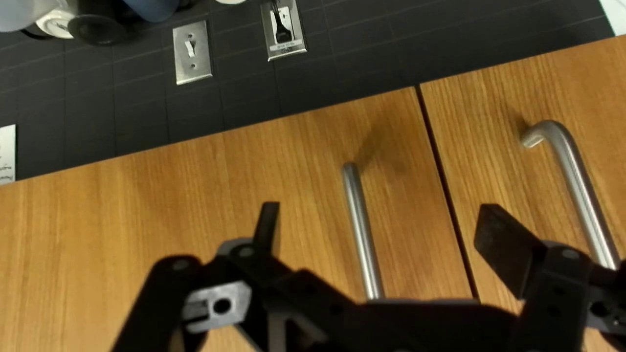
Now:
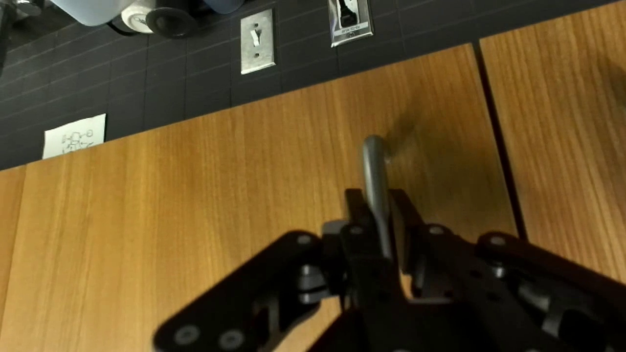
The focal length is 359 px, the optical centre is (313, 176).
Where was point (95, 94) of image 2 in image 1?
[0, 103]
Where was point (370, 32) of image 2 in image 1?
[304, 49]
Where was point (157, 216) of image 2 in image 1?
[140, 238]
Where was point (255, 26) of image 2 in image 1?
[189, 37]
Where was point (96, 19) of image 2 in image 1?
[10, 24]
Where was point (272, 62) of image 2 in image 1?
[209, 74]
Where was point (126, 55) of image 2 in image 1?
[38, 61]
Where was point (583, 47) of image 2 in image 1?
[490, 94]
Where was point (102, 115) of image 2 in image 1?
[12, 126]
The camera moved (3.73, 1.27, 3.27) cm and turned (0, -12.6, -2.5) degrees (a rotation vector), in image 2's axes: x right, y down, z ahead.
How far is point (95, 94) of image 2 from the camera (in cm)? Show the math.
In image 1: (0, 103)
Lens distortion: small
Corrected for the turn = (0, 103) rotated by (0, 12.6, 2.5) degrees = (121, 103)
Disparity in x = 121 - 95 = 26 px
Pixels from centre = 121 - 313 = -192 px
Depth = (focal length * move right - pixels from centre * move ahead) / disparity = (359 * 3.73 - (-192) * 3.27) / 26 = (1339.07 - (-627.84)) / 26 = 1966.91 / 26 = 75.7 cm
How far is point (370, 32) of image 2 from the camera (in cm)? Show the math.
In image 1: (304, 49)
Lens distortion: small
Corrected for the turn = (304, 49) rotated by (0, 12.6, 2.5) degrees = (390, 48)
Disparity in x = 390 - 370 = 20 px
Pixels from centre = 390 - 313 = 77 px
Depth = (focal length * move right - pixels from centre * move ahead) / disparity = (359 * 3.73 - 77 * 3.27) / 20 = (1339.07 - 251.79) / 20 = 1087.28 / 20 = 54.4 cm
